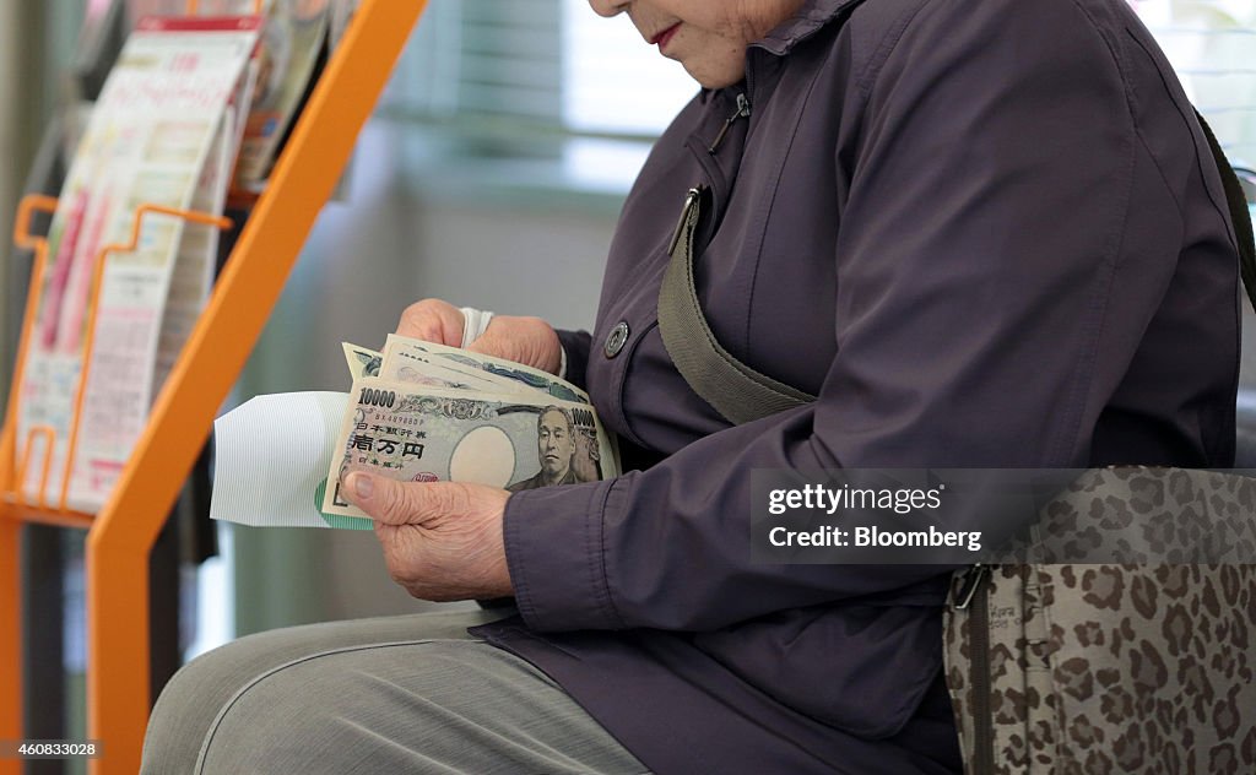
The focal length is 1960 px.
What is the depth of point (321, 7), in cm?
152.3
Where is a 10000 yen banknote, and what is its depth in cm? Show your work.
Location: (465, 438)
Edge pixels: (339, 435), (613, 444)
Apparent size = sqrt((613 - 339)**2 + (444 - 435)**2) = 274 px
Physical size ~ 14.4 cm
Distance = focal length * physical size / apparent size = 1960 * 14.4 / 274 = 103.0 cm
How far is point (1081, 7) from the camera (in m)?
0.92
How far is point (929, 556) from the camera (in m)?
0.89
